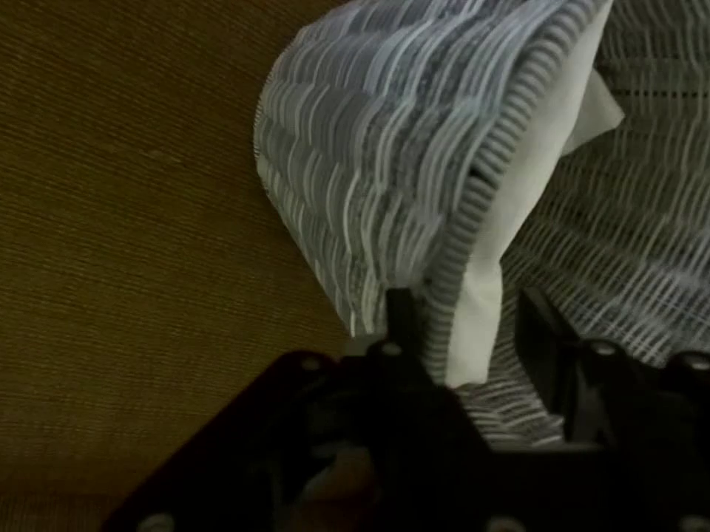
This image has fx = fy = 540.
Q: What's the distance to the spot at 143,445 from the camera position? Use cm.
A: 43.2 centimetres
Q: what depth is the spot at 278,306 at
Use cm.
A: 43.6 centimetres
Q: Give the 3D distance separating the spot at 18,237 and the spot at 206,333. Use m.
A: 0.141 metres
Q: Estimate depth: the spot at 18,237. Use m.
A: 0.345 metres
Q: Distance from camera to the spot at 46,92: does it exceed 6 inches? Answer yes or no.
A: Yes
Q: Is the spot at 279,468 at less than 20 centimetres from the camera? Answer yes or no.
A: Yes
